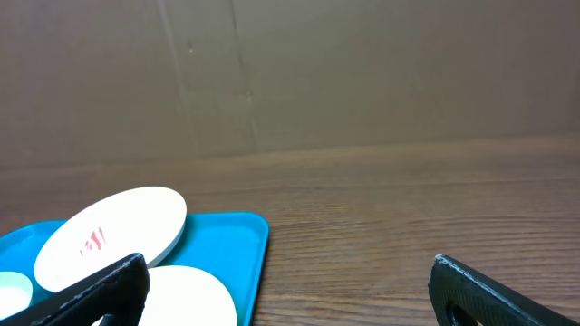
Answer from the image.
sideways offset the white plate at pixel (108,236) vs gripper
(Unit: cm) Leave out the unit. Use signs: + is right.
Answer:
-25.5
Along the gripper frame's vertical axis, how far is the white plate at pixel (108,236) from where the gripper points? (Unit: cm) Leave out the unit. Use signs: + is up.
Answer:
-19.7
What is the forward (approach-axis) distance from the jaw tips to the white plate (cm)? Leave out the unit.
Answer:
25.8
